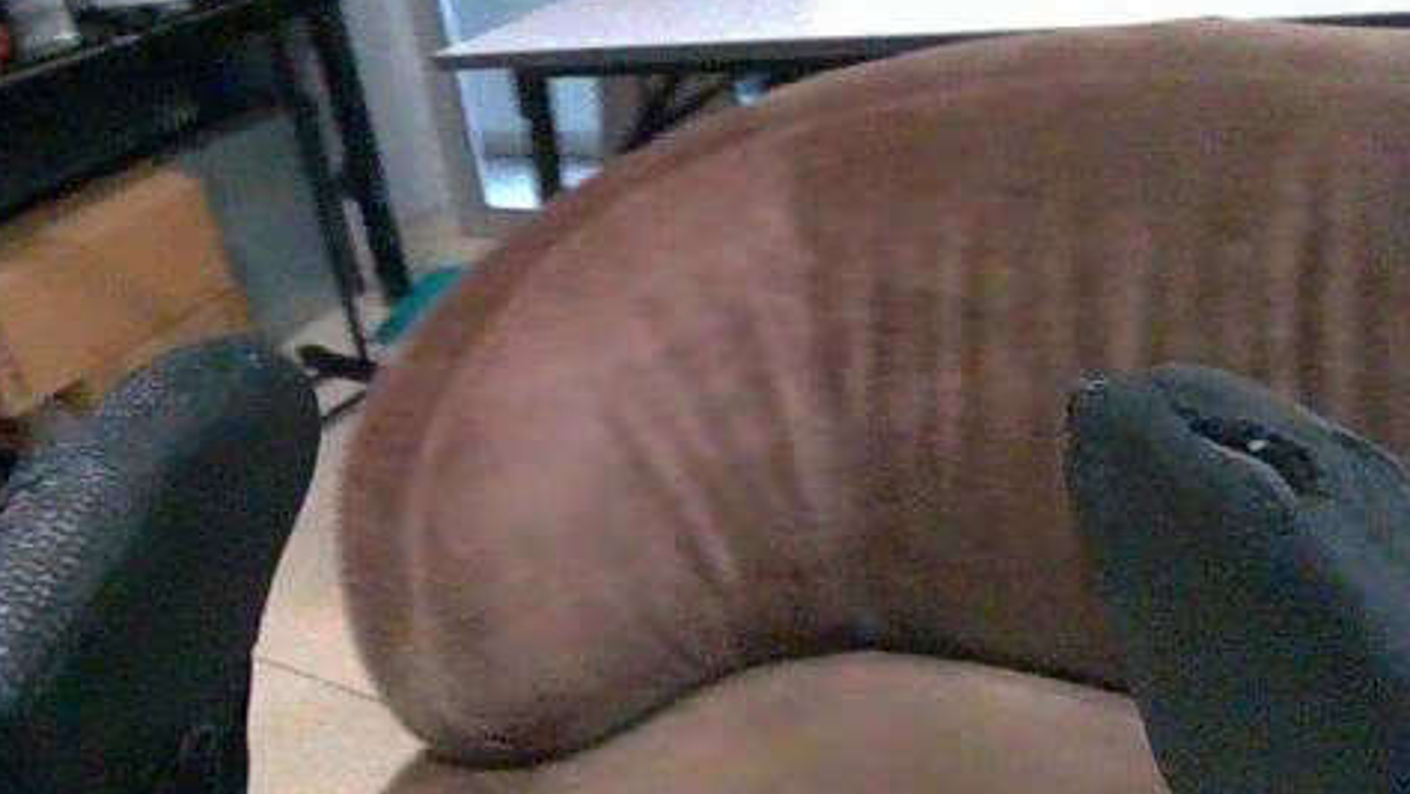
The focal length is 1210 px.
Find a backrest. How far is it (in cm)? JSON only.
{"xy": [730, 423], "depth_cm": 75.5}
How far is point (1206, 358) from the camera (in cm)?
64.6
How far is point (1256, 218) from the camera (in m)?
0.639
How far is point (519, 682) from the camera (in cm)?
72.5
